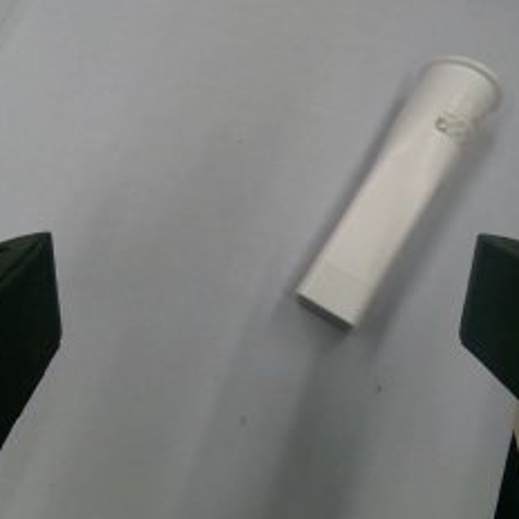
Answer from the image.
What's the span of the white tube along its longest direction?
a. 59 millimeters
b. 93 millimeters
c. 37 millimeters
b
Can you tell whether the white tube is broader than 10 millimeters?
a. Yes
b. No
a
